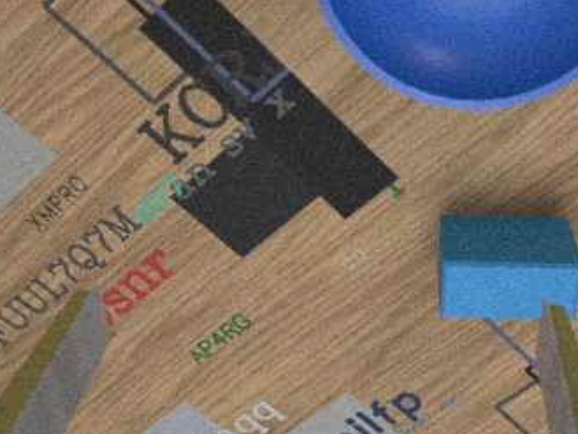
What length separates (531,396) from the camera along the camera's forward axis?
290mm

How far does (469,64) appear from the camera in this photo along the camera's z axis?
0.211 meters

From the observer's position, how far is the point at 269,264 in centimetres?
27.4

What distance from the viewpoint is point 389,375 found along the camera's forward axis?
0.294 m

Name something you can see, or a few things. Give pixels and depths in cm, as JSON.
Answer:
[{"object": "block", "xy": [506, 266], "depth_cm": 22.5}]

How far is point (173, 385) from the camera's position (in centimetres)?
31.1

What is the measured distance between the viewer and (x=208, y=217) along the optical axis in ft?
0.874
